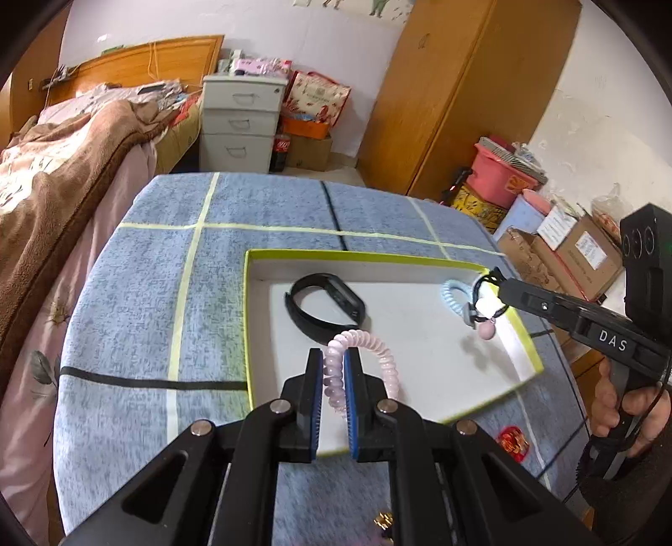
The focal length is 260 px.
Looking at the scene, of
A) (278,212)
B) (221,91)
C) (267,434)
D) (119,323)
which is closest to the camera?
(267,434)

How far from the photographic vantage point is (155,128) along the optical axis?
628mm

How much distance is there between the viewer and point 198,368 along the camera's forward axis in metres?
0.152

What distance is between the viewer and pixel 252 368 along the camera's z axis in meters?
0.163

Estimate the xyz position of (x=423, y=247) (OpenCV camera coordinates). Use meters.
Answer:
(0.122, -0.056, 0.326)

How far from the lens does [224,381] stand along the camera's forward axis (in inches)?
5.98

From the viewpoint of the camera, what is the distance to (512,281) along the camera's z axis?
0.154 m

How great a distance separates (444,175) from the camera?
3.345ft

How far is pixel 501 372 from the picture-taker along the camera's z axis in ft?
0.721

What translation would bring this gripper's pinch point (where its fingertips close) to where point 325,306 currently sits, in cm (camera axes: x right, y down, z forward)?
(-0.6, -2.0, 8.6)

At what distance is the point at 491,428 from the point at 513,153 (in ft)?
3.813

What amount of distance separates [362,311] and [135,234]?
0.238 meters

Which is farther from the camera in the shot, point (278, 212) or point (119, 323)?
point (278, 212)

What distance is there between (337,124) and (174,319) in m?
1.749

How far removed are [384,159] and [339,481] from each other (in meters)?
1.457

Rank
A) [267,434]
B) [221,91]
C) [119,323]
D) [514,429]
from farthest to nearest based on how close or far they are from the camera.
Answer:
[221,91] > [514,429] > [119,323] > [267,434]

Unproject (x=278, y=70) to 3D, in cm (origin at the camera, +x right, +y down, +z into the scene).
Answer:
(-29.6, -119.7, 101.8)

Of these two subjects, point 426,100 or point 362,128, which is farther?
point 362,128

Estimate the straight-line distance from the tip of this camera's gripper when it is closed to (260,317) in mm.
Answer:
83

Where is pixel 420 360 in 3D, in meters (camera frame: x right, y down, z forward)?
(0.075, 0.061, 0.205)

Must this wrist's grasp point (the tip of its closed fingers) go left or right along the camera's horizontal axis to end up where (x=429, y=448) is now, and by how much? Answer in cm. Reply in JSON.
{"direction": "right", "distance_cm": 2.7}

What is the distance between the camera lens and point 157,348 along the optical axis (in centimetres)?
14.9

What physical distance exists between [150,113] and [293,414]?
125.5 cm

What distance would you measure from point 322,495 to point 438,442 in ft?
0.342

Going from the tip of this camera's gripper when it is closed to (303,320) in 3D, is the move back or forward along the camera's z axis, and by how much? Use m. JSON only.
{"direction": "forward", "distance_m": 0.056}

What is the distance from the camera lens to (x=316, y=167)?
152.5 centimetres
